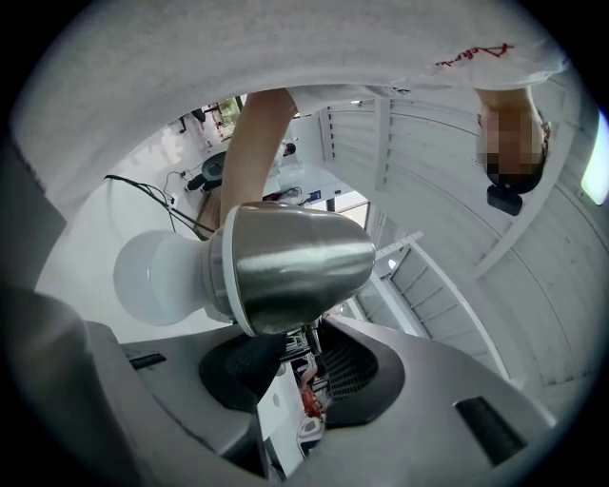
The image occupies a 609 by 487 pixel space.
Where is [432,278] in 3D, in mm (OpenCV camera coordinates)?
(854, 237, 762)

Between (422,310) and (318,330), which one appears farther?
(422,310)

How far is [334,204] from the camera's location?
4.889 metres

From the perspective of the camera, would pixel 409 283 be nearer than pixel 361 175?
Yes

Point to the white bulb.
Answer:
[158, 277]

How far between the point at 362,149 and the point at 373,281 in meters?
2.599

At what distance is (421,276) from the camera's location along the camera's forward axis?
872 millimetres

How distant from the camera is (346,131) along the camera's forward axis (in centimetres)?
244.7

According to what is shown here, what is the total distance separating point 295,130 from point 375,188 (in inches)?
86.85

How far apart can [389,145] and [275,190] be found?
2399 millimetres

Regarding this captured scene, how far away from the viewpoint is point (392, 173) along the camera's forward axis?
1882mm

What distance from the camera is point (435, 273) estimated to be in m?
0.714

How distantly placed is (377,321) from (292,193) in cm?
331.3

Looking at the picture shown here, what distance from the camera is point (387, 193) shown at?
2115mm

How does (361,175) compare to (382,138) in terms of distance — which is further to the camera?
(361,175)

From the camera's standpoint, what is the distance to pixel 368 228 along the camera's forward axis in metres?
6.286

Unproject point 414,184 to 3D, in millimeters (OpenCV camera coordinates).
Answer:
(1481, -799, 1591)

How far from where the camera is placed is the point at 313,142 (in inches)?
120.44
